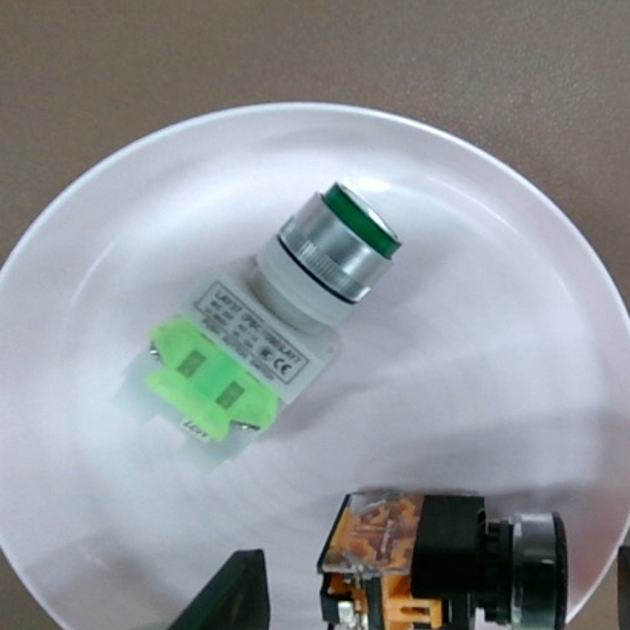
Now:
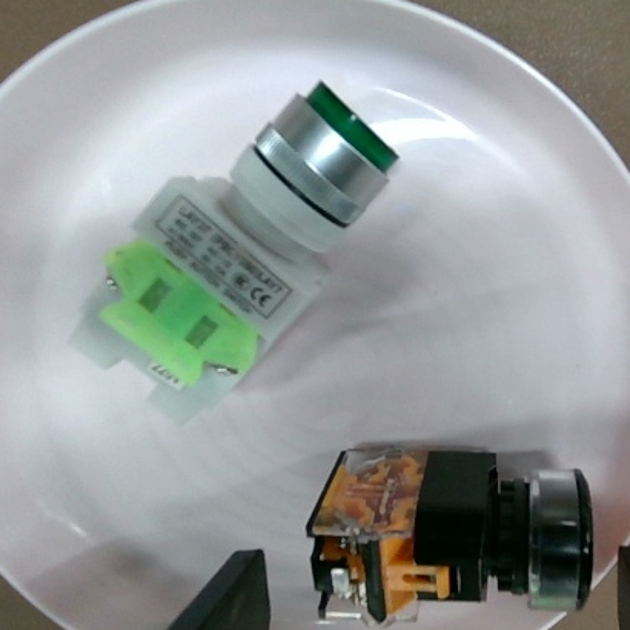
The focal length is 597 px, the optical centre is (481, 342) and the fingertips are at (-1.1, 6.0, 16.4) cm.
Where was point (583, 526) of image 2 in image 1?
[559, 564]
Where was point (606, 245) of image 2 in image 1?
[579, 315]
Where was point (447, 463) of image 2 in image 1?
[441, 507]
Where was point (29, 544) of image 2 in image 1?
[60, 572]
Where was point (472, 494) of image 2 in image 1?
[462, 535]
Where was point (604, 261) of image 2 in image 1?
[578, 329]
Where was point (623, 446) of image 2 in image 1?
[597, 488]
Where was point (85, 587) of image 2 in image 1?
[104, 611]
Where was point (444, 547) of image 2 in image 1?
[437, 583]
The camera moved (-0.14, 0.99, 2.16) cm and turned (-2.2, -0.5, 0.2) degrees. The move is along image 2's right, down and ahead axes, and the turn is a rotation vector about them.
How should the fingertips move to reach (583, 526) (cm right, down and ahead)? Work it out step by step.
In image 1: (559, 564)
Lens distortion: small
With the camera's turn undone = (559, 564) rotated by (2.2, 0.5, -0.2) degrees = (564, 538)
Disparity in x = 564 - 583 = -19 px
Pixels from centre = 564 - 481 = 83 px
Depth = (focal length * move right - pixels from centre * move ahead) / disparity = (597 * (-0.14) - 83 * 2.16) / (-19) = (-83.58 - 179.28) / (-19) = -262.86 / (-19) = 13.8 cm
Right of the camera = (x - centre x) * depth / focal length = (583 - 481) * 13.8 / 597 = 2.4 cm
Down from the camera = (y - centre y) * depth / focal length = (526 - 342) * 13.8 / 597 = 4.3 cm
From the fingertips = (right, down, depth) - fingertips = (2.4, 4.3, 13.8) - (-1.1, 6.0, 16.4) = (3.5, -1.7, -2.6) cm
Is that point where the fingertips would close? no
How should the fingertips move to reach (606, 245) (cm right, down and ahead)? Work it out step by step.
In image 1: (579, 315)
Lens distortion: small
With the camera's turn undone = (579, 315) rotated by (2.2, 0.5, -0.2) degrees = (584, 292)
Disparity in y = 292 - 245 = 47 px
Pixels from centre = 292 - 342 = -50 px
Depth = (focal length * move down - pixels from centre * move ahead) / disparity = (597 * 0.99 - (-50) * 2.16) / 47 = (591.03 - (-108)) / 47 = 699.03 / 47 = 14.9 cm
Right of the camera = (x - centre x) * depth / focal length = (606 - 481) * 14.9 / 597 = 3.1 cm
Down from the camera = (y - centre y) * depth / focal length = (245 - 342) * 14.9 / 597 = -2.4 cm
From the fingertips = (right, down, depth) - fingertips = (3.1, -2.4, 14.9) - (-1.1, 6.0, 16.4) = (4.2, -8.4, -1.5) cm
Is that point where the fingertips would close? no
